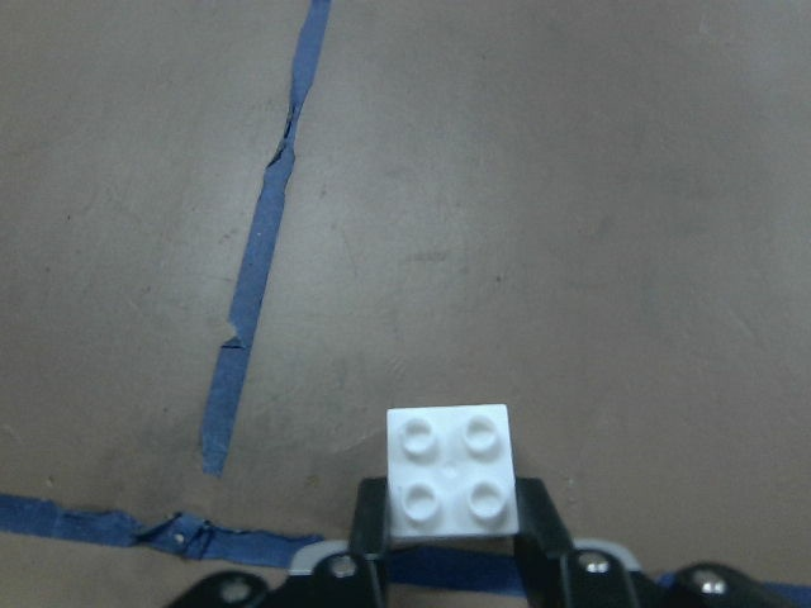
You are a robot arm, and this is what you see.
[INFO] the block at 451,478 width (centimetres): 3.1
